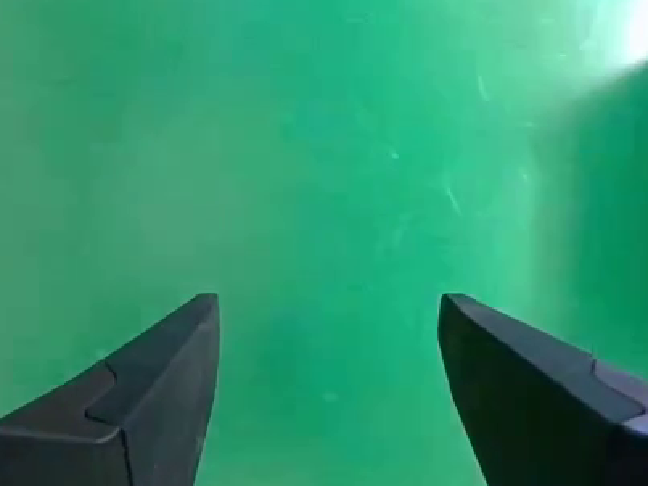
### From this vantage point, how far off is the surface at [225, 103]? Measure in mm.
194 millimetres

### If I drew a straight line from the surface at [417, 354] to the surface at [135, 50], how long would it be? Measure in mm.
154 millimetres

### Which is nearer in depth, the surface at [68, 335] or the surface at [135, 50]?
the surface at [68, 335]

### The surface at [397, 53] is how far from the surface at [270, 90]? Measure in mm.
59 millimetres

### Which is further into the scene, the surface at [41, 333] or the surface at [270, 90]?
the surface at [270, 90]

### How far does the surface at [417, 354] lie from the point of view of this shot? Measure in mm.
196 millimetres

